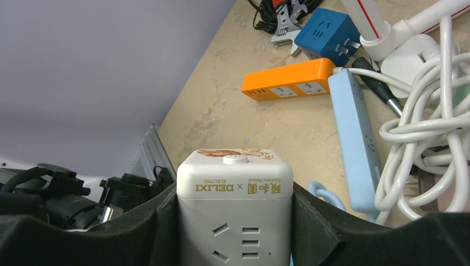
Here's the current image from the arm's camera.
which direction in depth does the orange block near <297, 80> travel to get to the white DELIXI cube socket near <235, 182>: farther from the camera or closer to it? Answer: Closer
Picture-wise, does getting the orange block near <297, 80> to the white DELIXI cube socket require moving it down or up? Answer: Down
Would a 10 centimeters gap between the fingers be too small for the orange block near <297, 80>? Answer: No
